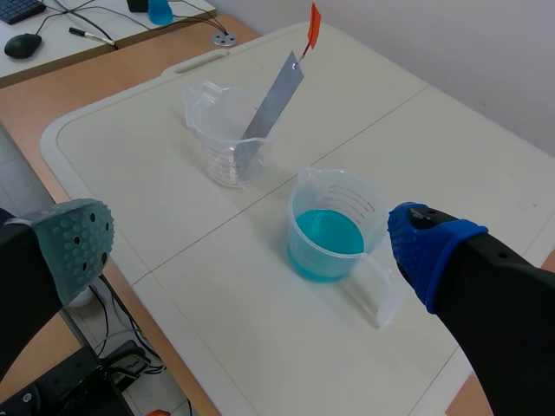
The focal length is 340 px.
### How much larger is the depth of the mouse at column 22, row 43 than that of the plate at column 273, row 104?
18.5 inches

### How much larger is the depth of pixel column 319, row 143 than that of pixel column 480, row 247?
15.8 inches

### How much larger is the depth of pixel column 299, row 53 than that of pixel column 365, row 380?
11.2 inches

### How much larger is the depth of pixel column 447, row 85 than that of pixel column 209, row 307?
14.7 inches

### What's the distance to pixel column 468, row 373 from the camera position?
12.8 inches

### Work out how far the mouse at column 22, row 43 is from the plate at column 273, row 104.
33.3 inches

